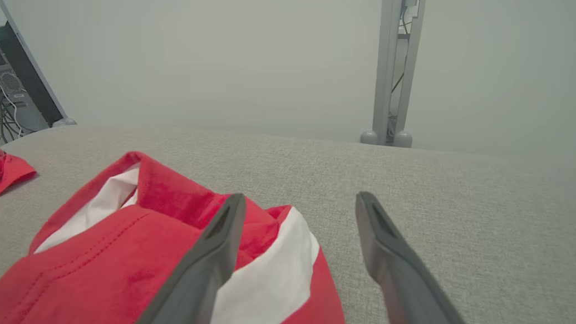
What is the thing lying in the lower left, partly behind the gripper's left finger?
A crumpled red and white fabric item

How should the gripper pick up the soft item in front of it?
Pinch a raised fold gently between the two fingers and lift it slowly.

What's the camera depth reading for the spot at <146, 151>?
Approximately 0.377 meters.

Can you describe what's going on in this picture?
A two-fingered gripper reaches over a speckled grey-beige surface where a crumpled red and white piece of fabric lies. A bit more red material shows at the left edge, with dark equipment and cables behind it. Grey metal posts stand at the back in front of a plain pale background.

